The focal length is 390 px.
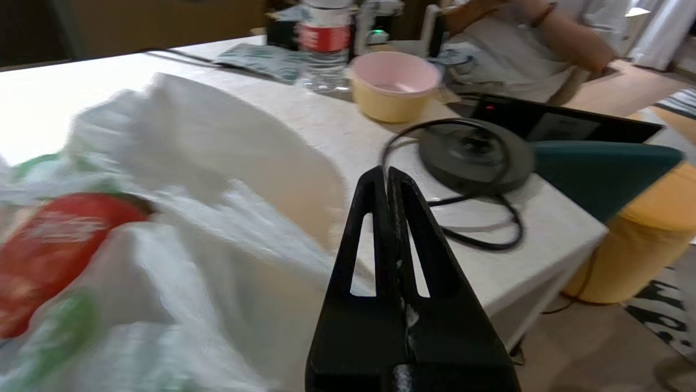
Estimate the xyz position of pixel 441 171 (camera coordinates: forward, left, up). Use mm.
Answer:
(458, -110, 29)

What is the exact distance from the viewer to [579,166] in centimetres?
63.7

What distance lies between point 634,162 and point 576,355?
3.067 ft

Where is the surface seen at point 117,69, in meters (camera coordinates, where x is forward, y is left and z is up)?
(0.577, 0.346, 0.190)

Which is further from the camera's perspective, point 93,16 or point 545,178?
point 93,16

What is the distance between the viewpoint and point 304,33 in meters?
0.535

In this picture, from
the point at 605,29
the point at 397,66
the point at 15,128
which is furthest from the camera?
the point at 605,29

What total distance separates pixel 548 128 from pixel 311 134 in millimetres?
484

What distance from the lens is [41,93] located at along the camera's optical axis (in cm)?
51.0

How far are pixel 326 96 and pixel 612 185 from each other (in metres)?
0.551

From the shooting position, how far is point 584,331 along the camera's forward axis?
1.374 meters

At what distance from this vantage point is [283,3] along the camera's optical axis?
632 mm

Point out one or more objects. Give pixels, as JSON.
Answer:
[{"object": "person", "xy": [543, 17]}, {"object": "water bottle", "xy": [325, 31]}, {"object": "film", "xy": [195, 227]}]

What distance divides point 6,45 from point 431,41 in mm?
2023

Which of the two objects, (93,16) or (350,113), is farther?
(93,16)

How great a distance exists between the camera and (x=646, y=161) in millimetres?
655

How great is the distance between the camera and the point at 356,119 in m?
0.550

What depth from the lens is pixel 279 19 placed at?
0.635 meters
